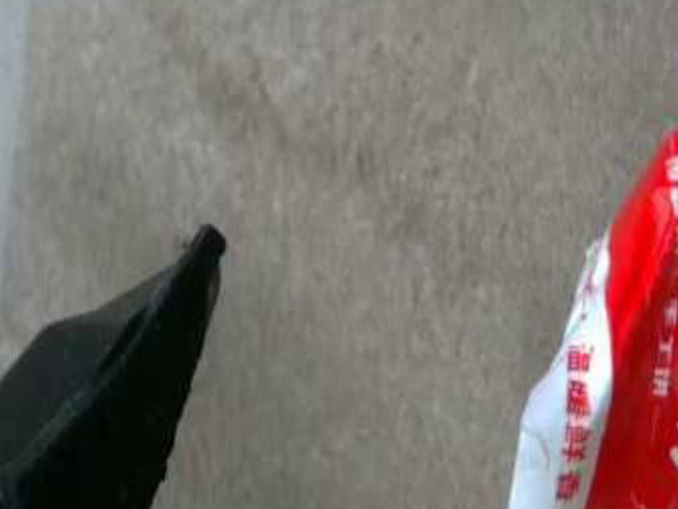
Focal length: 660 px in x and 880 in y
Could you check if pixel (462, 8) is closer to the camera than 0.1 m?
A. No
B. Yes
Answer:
A
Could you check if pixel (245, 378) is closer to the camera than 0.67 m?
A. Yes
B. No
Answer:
A
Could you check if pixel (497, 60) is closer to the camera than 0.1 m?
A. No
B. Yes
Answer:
A
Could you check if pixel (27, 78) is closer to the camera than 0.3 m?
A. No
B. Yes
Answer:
A
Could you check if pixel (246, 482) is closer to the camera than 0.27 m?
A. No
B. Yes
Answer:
A
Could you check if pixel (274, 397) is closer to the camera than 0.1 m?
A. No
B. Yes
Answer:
A
